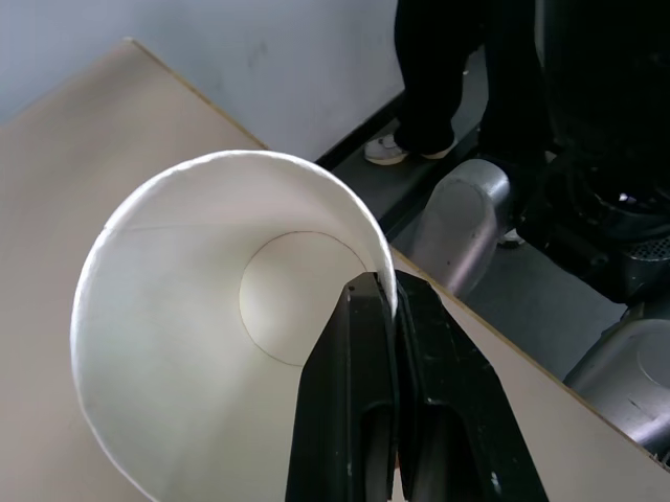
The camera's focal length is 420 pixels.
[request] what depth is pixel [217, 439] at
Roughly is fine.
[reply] The camera is 10 cm from pixel [217, 439].
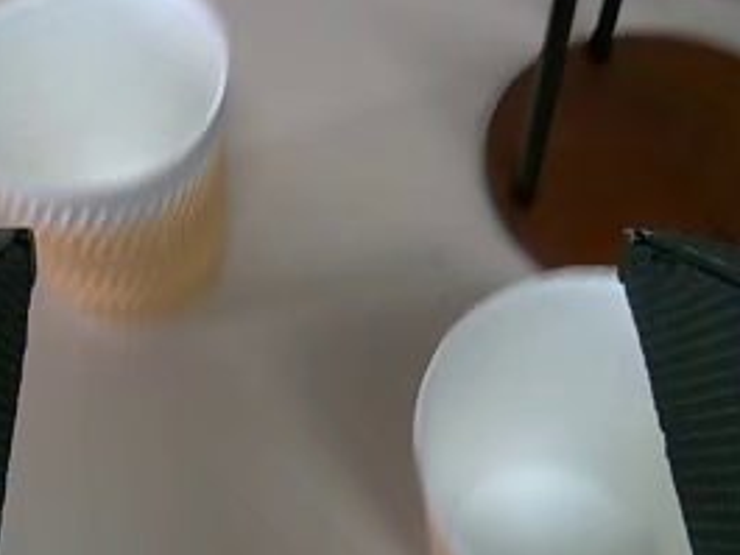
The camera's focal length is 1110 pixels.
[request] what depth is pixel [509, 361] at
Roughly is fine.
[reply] The camera is 26 cm from pixel [509, 361].
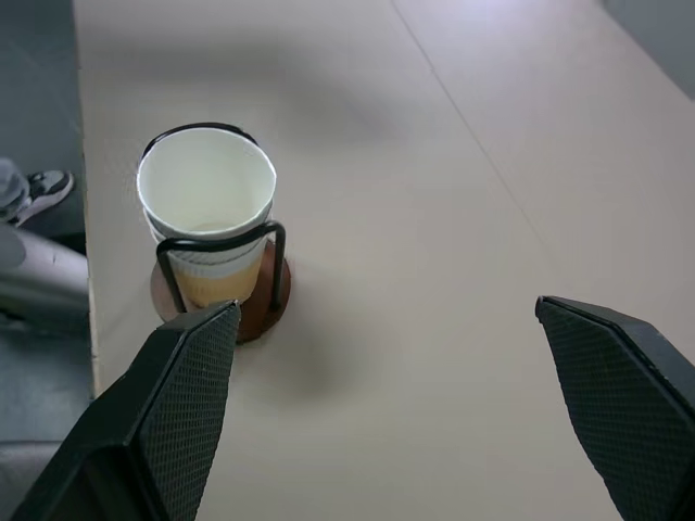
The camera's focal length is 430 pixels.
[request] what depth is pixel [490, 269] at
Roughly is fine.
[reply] The camera is 39 cm from pixel [490, 269].
